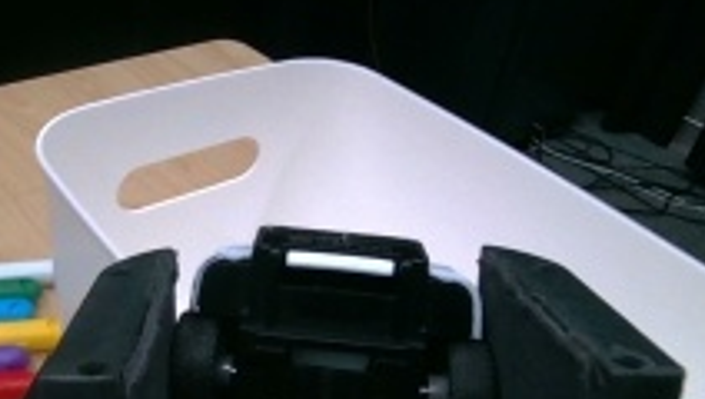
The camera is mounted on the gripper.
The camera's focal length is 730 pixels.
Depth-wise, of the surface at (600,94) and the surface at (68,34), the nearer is the surface at (68,34).
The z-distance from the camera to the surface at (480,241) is 35.3 cm.
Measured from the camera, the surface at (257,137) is 36.8 cm away.
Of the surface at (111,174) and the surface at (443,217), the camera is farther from the surface at (443,217).
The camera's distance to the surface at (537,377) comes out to 8.4 cm.
